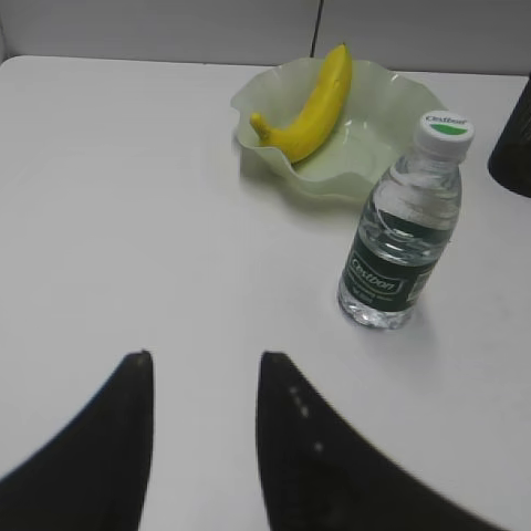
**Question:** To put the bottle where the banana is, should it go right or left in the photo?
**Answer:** left

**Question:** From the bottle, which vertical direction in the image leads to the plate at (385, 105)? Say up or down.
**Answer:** up

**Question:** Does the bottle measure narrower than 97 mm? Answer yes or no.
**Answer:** yes

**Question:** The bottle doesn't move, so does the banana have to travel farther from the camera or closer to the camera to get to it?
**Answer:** closer

